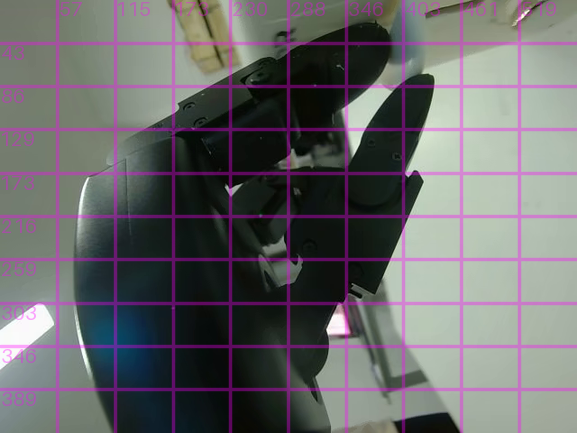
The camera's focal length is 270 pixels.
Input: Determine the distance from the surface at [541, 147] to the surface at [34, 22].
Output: Approximately 328cm.
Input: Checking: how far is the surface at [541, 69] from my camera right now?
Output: Approximately 16cm.
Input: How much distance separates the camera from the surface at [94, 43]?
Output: Approximately 250cm.
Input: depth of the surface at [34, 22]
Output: Approximately 210cm.
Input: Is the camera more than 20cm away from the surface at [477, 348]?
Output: Yes.
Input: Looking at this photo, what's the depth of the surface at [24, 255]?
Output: Approximately 182cm.
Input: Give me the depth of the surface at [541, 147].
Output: Approximately 17cm.
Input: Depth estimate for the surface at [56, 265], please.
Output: Approximately 177cm.
